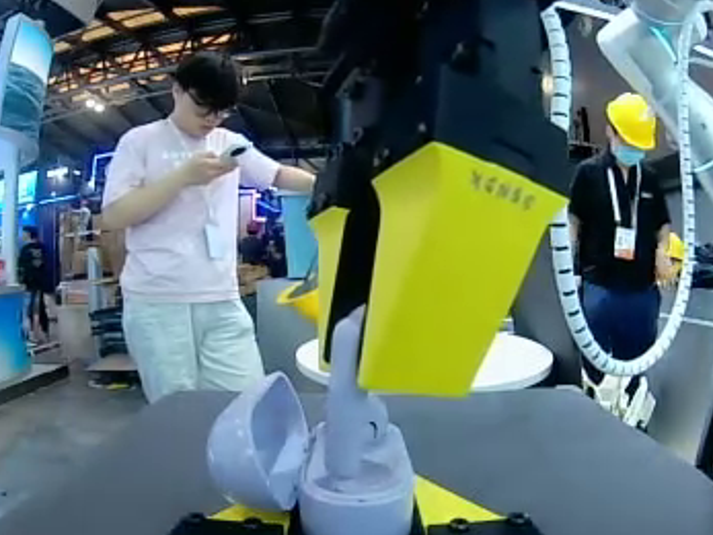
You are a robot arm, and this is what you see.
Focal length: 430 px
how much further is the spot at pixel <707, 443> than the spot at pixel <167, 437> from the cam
The spot at pixel <707, 443> is farther from the camera than the spot at pixel <167, 437> by 0.863 meters.
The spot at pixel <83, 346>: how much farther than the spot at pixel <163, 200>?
Seen from the camera, the spot at pixel <83, 346> lies further off than the spot at pixel <163, 200> by about 2.026 meters.
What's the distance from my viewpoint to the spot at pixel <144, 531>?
The camera sees the spot at pixel <144, 531> at a depth of 0.263 meters.
